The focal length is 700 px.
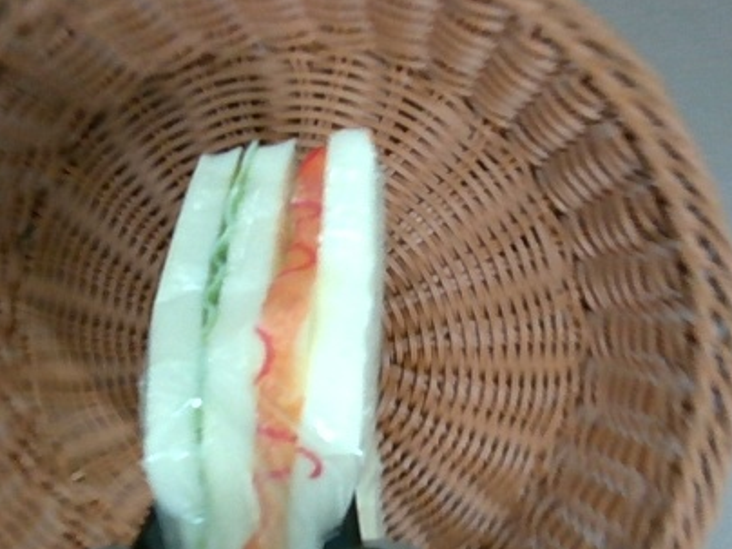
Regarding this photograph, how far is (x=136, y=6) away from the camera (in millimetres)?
222

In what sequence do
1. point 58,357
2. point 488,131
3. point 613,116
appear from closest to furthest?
point 613,116, point 488,131, point 58,357

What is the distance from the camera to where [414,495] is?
0.899ft

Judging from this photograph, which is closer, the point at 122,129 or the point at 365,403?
the point at 365,403

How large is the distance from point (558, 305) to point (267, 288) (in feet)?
0.48

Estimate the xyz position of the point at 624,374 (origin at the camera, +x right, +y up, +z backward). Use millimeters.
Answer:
(90, -35, -245)

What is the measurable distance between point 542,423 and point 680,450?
0.05m

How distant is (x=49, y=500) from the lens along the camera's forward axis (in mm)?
274

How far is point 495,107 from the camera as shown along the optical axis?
243mm

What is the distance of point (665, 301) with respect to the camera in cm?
22.5

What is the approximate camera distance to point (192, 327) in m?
0.14

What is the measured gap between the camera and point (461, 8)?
212 millimetres

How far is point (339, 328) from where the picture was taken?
0.452 feet

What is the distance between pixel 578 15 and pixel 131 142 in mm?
159

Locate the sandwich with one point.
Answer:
(265, 381)

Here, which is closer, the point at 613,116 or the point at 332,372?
the point at 332,372

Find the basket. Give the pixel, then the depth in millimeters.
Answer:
(546, 250), 254 millimeters

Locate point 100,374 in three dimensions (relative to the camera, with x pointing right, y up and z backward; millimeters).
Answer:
(-104, -39, -271)

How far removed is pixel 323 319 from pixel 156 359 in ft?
0.11
